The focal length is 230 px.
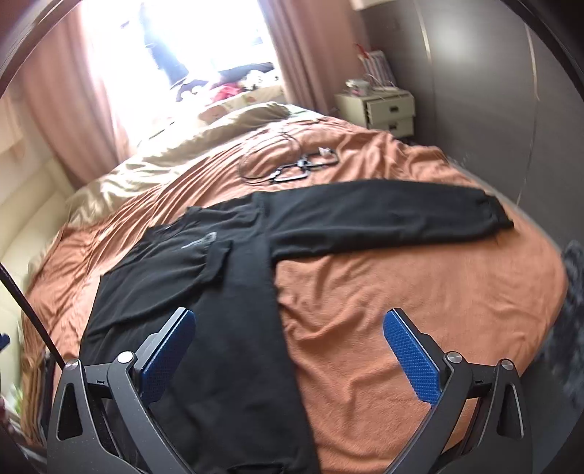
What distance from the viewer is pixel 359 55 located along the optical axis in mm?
1204

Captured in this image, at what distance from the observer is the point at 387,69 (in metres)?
1.201

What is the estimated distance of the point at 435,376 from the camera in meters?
0.058

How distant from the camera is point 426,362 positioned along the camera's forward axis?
0.218ft

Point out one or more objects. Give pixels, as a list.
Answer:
- nightstand (383, 109)
